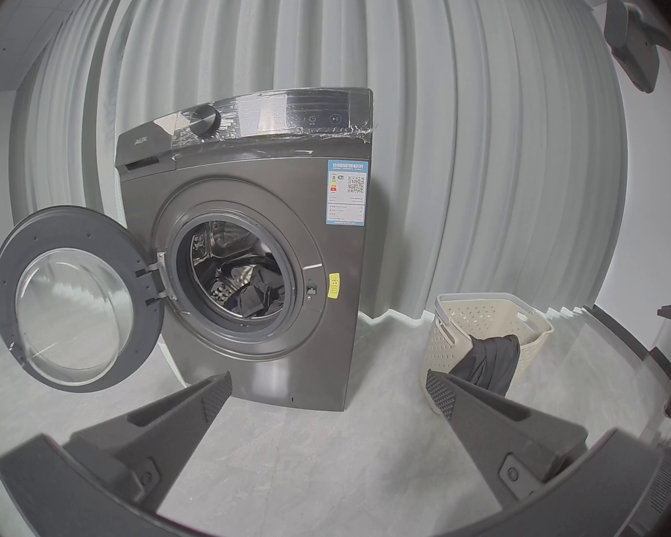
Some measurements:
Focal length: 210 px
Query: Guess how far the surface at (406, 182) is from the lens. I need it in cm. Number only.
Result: 87.6
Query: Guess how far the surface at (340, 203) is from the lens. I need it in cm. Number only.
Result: 34.9
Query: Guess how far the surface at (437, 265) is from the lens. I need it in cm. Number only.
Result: 104.4
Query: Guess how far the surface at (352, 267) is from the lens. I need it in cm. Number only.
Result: 39.5
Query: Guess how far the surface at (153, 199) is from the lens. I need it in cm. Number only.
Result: 35.4
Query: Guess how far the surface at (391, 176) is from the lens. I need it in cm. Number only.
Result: 81.2
